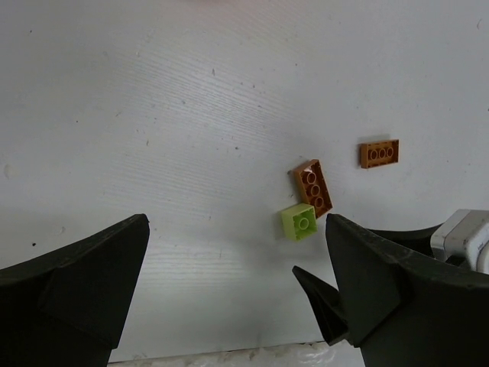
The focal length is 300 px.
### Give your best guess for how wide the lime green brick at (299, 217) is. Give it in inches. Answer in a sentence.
The lime green brick at (299, 217) measures 1.5 in across.

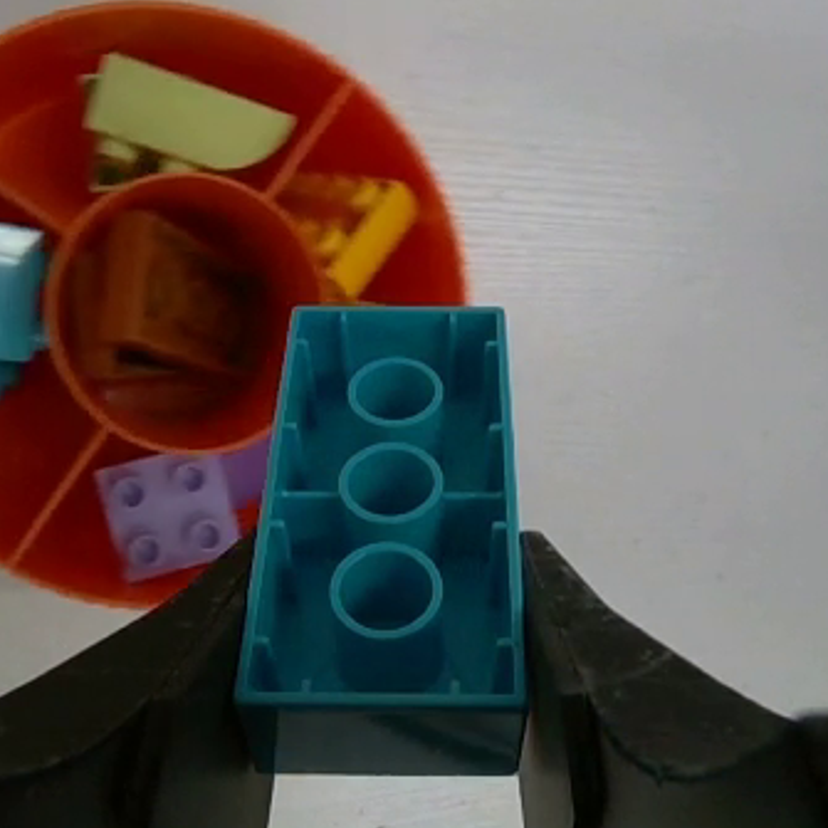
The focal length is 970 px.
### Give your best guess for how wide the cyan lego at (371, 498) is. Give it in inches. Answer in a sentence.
The cyan lego at (371, 498) measures 1.3 in across.

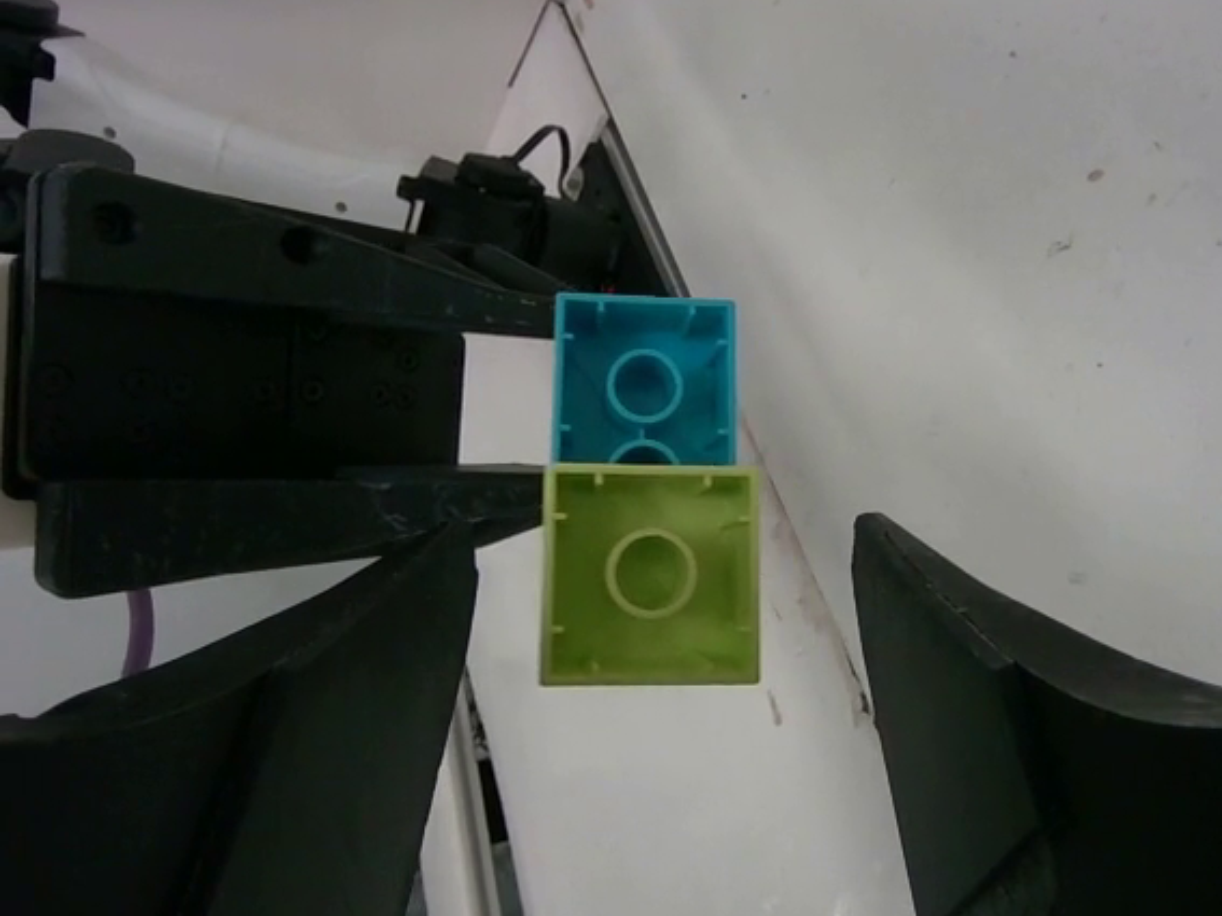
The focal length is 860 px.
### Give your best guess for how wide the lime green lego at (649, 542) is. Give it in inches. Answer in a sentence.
The lime green lego at (649, 542) measures 1.3 in across.

